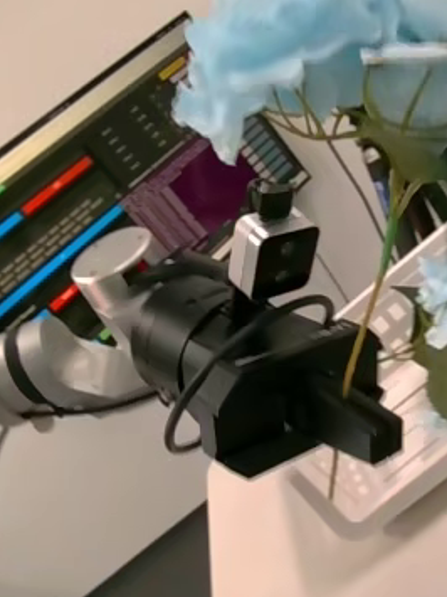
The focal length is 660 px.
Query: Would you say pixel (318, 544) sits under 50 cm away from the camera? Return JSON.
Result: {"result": false}
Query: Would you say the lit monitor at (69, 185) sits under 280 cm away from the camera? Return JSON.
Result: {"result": true}
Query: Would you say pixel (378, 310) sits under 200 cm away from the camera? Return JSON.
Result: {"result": true}
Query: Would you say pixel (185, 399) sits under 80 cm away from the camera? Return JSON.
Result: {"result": true}
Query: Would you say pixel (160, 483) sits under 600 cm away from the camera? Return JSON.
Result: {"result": true}
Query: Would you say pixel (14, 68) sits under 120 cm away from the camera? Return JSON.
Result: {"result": false}
